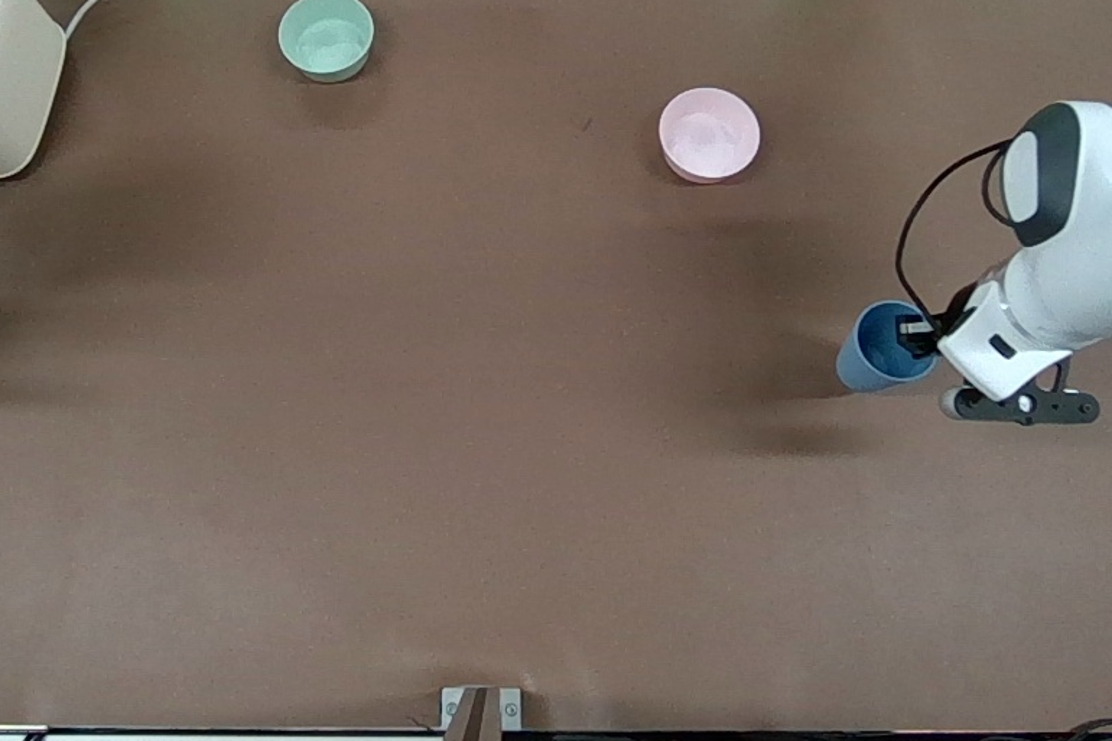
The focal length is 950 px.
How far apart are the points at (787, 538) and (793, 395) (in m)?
0.157
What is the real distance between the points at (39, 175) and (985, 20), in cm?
123.2
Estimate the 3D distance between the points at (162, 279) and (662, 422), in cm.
61.1
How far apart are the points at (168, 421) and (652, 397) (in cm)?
54.9
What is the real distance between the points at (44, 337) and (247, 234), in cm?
26.3
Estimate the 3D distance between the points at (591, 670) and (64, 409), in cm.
64.7
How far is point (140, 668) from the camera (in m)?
0.989
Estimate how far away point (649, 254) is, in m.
1.137
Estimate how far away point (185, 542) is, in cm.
103.2
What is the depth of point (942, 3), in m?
1.253
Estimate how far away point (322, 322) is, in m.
1.119
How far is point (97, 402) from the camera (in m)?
1.087
